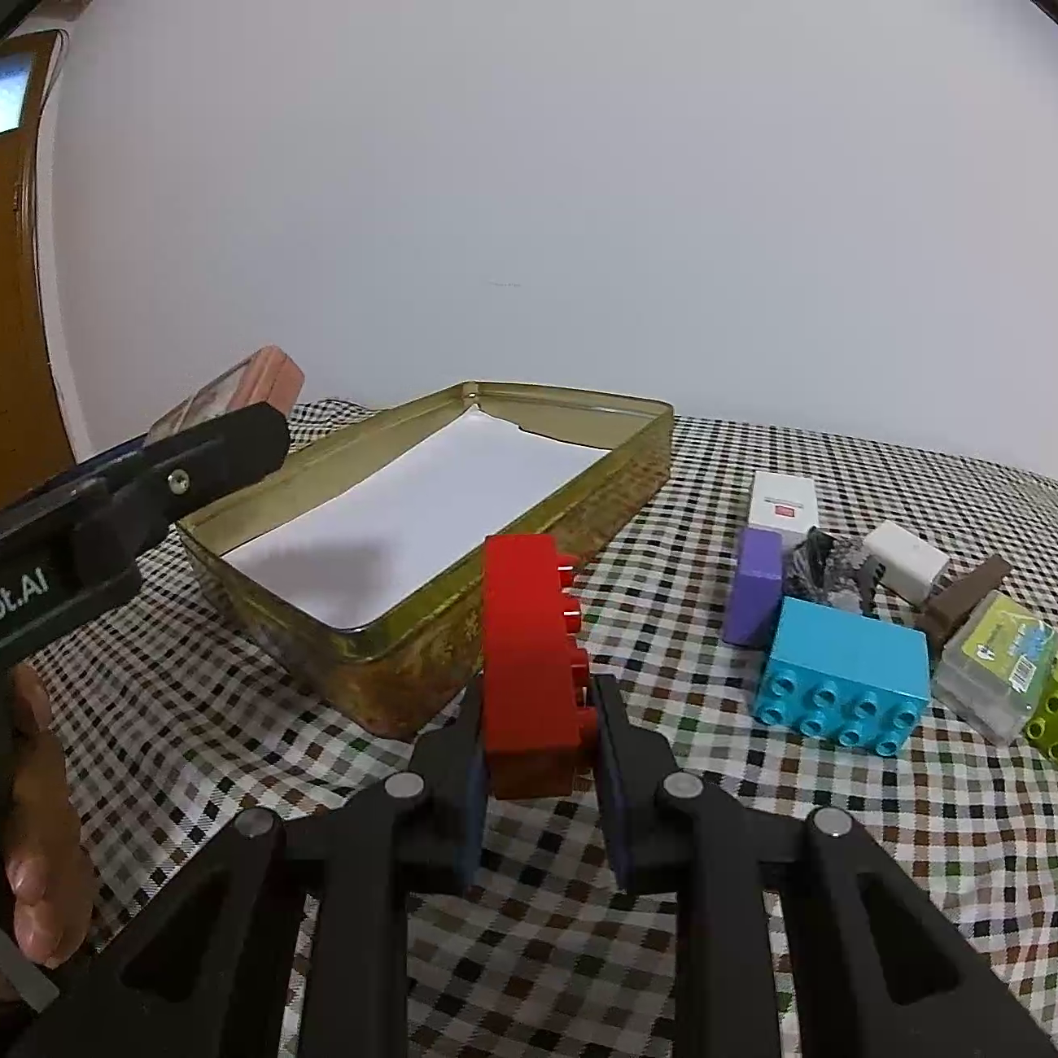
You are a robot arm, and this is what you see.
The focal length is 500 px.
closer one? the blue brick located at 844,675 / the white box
The blue brick.
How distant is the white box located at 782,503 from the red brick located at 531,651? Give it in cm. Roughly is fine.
17 cm.
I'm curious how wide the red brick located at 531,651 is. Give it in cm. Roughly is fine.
2 cm.
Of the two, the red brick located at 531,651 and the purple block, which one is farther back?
The purple block.
